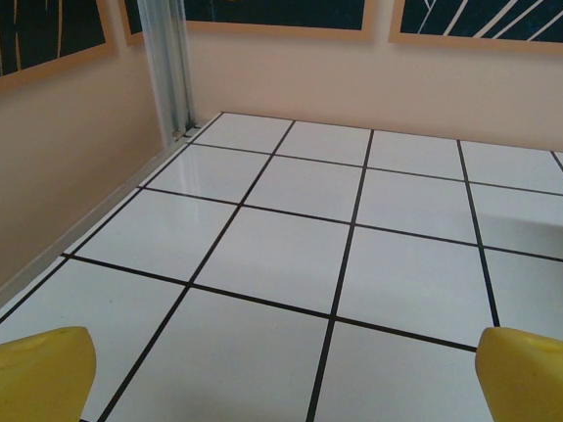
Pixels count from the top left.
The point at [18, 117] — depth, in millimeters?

Around 314 mm.

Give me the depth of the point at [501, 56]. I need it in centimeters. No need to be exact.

Close to 41 cm.

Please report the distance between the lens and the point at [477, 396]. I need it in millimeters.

It's 204 mm away.

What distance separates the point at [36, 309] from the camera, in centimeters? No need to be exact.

The point at [36, 309] sits about 25 cm away.

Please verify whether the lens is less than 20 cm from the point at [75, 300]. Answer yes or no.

No.

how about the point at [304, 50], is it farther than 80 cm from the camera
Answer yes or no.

No.

